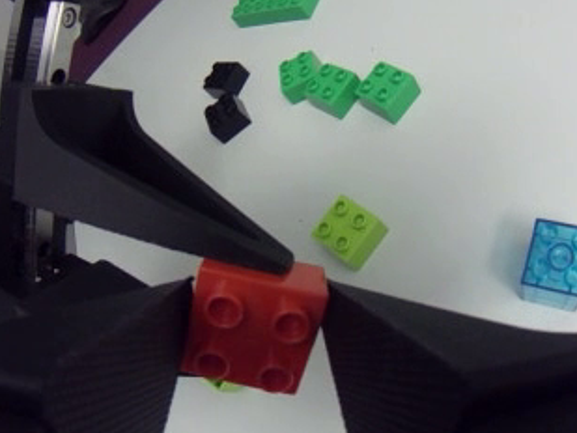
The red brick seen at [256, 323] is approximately 3.1 cm in width.
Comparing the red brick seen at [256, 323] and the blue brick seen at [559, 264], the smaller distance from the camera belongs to the red brick.
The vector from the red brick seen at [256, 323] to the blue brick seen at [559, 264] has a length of 13.6 cm.
